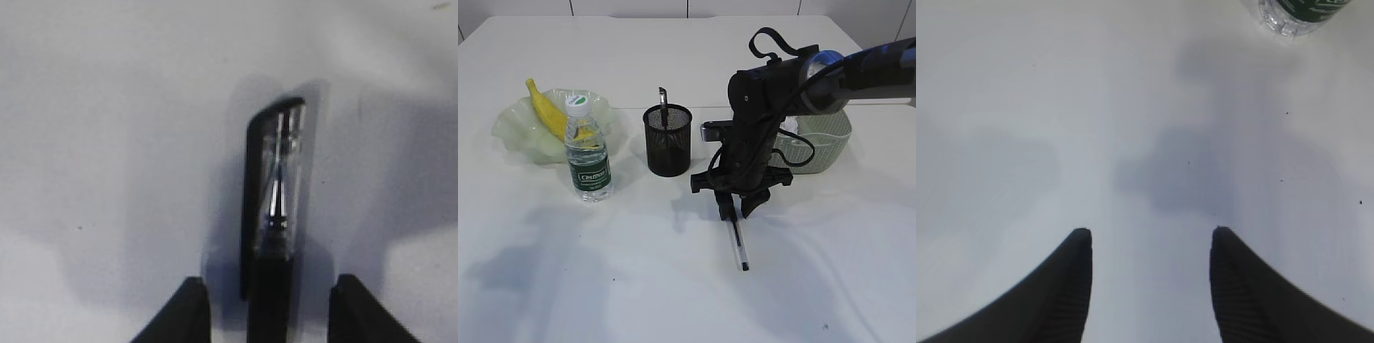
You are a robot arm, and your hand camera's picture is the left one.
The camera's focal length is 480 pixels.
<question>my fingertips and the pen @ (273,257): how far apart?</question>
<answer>about 1.1 cm</answer>
